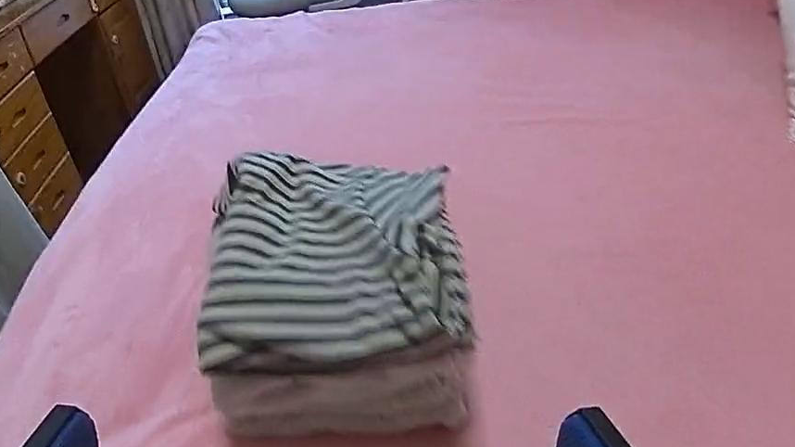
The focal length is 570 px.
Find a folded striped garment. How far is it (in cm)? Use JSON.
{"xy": [324, 265], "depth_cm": 46.9}
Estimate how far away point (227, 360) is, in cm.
43.9
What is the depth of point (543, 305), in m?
0.597
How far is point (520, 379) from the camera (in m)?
0.532
